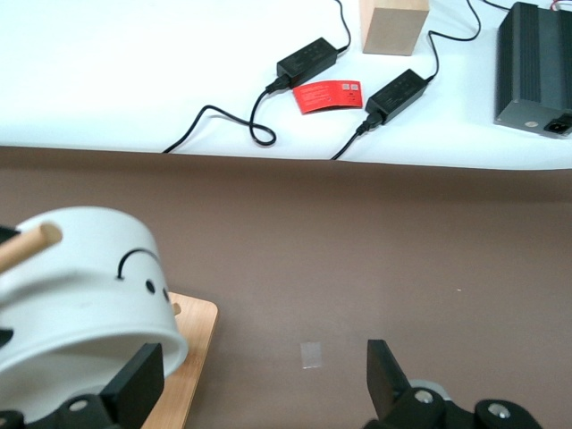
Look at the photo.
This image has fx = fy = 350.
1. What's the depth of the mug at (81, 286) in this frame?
approximately 16.1 cm
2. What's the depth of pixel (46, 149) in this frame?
approximately 52.8 cm
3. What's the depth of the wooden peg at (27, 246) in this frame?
approximately 12.9 cm
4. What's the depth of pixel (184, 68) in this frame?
approximately 60.7 cm
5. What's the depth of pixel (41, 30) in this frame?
approximately 63.1 cm
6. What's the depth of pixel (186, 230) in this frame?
approximately 48.3 cm
